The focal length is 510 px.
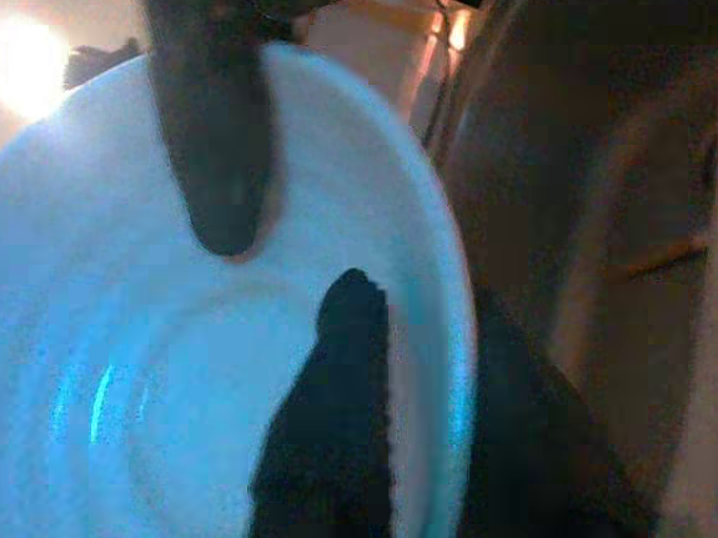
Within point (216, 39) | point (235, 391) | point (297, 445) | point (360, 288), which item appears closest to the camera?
point (297, 445)

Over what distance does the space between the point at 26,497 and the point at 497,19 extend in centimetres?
50.4

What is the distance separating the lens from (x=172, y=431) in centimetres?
14.0

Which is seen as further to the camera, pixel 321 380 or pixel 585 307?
pixel 585 307

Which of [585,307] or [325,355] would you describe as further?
[585,307]

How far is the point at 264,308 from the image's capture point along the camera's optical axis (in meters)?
0.14

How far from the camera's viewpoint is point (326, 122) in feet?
0.35

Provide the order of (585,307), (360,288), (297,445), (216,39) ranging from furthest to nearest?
(585,307) > (216,39) > (360,288) > (297,445)

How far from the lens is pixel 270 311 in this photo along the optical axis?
135mm

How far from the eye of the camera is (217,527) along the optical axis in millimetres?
125

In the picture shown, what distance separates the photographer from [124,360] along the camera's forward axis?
0.15 m

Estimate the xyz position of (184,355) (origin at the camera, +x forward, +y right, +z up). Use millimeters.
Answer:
(146, -50, -25)

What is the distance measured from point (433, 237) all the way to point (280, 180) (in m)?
0.06

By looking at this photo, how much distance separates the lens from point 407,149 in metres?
0.08

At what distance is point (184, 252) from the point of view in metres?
0.15

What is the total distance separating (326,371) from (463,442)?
0.02 m

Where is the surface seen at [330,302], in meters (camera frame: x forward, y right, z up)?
(0.087, -0.005, -0.006)

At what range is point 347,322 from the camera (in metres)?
0.07

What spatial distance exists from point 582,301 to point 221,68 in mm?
455

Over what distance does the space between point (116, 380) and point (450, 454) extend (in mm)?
123

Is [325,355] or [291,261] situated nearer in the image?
[325,355]

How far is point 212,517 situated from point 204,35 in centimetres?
11.3

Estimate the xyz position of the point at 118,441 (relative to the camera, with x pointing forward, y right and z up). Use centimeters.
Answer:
(14.6, -6.9, -4.9)
